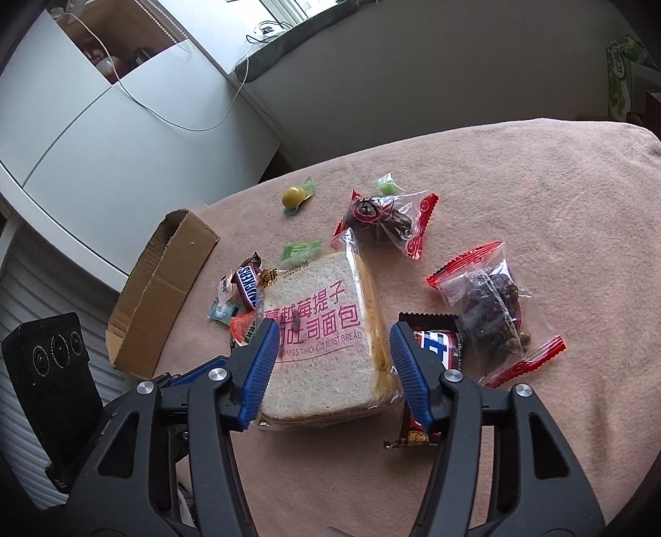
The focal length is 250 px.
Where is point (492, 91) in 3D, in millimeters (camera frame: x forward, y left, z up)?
(444, -411, 436)

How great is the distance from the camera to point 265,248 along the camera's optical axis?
0.275 meters

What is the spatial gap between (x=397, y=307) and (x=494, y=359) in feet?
0.242

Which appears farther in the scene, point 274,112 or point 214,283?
point 274,112

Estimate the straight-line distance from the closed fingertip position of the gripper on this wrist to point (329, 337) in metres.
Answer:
0.006

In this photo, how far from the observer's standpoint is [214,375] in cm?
7.4

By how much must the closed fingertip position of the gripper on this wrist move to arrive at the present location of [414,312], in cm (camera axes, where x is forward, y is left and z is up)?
(2.5, -5.1, 0.4)

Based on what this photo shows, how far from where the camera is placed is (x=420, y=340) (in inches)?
4.92

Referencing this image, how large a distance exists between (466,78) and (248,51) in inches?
28.18

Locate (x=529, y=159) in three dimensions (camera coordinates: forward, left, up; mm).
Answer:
(156, -168, 87)

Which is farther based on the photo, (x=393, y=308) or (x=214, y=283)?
(x=214, y=283)

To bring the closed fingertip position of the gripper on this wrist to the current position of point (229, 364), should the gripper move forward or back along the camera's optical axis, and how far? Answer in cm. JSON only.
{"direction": "back", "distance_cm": 4.6}

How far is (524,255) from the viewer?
5.10 inches

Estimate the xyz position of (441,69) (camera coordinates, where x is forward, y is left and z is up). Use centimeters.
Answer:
(45.0, -26.9, 47.0)

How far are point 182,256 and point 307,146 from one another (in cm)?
63.1

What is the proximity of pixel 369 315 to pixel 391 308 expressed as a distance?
0.039 m

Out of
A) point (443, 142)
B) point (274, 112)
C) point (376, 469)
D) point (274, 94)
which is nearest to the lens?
point (376, 469)

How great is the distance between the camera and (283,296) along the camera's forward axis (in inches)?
6.59

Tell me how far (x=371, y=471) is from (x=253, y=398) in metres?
0.094

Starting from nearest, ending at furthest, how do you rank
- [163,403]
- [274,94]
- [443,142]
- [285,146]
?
[163,403]
[443,142]
[274,94]
[285,146]

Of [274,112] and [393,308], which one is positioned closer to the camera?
[393,308]

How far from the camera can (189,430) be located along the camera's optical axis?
0.159ft

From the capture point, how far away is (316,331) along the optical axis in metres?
0.139

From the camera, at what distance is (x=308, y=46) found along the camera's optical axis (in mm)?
477

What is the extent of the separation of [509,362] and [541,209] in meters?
0.113

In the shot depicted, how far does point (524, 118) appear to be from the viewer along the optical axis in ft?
1.536

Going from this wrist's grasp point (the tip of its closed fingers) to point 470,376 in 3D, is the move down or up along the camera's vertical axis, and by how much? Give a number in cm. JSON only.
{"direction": "down", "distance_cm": 2.6}
